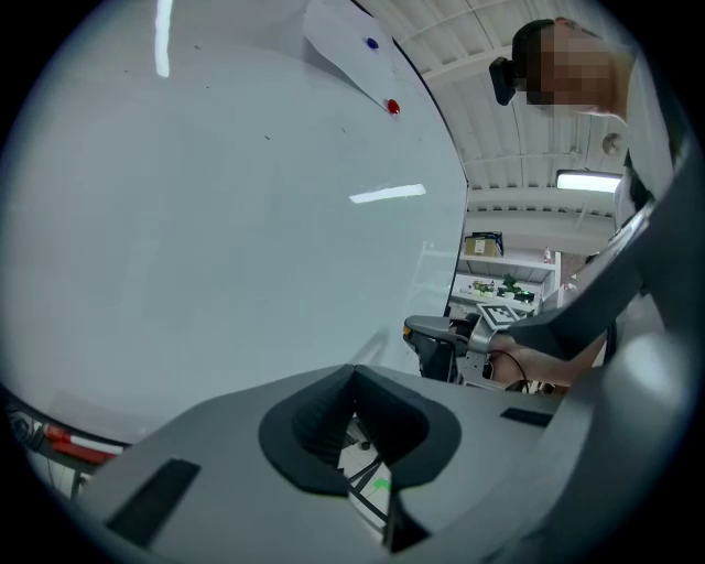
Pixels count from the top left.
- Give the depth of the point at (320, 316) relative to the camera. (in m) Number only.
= 0.202
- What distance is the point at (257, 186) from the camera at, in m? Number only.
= 0.129
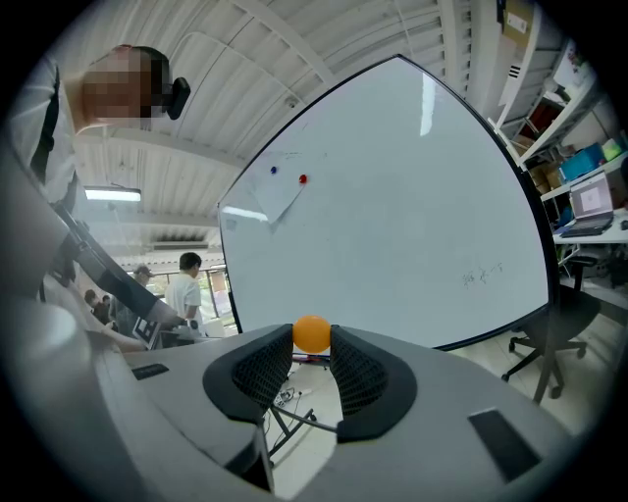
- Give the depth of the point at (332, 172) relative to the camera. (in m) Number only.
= 0.428
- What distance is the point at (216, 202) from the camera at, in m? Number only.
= 2.540
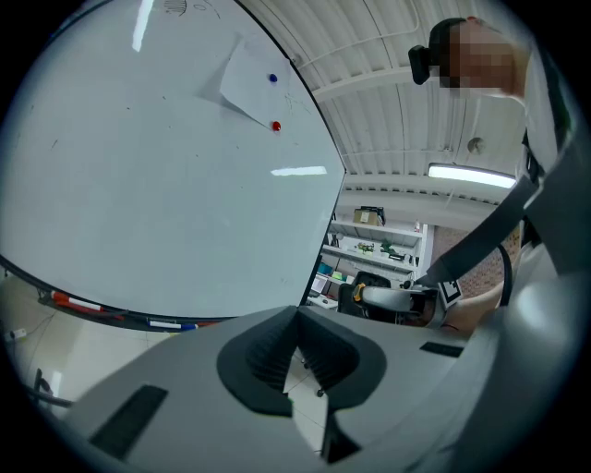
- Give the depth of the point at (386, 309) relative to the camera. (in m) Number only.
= 0.172
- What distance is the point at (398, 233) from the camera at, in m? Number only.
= 1.682
